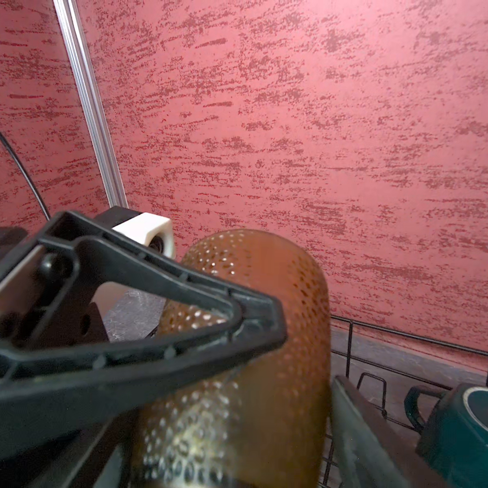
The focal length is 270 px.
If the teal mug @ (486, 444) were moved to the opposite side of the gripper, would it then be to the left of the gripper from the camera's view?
Yes.

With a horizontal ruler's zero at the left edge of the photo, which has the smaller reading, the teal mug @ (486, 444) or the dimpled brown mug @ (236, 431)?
The dimpled brown mug.

